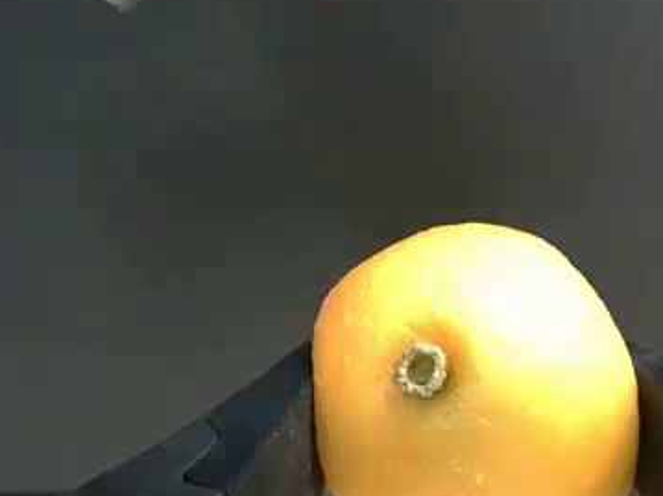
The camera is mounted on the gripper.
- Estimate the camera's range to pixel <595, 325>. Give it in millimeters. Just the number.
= 83
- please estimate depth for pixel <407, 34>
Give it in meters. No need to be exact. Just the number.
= 0.16
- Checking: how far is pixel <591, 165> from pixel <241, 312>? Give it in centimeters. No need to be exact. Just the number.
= 11
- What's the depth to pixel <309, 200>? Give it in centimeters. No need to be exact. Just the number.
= 17
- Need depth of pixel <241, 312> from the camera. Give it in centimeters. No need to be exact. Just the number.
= 18
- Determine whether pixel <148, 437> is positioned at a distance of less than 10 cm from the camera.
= nope
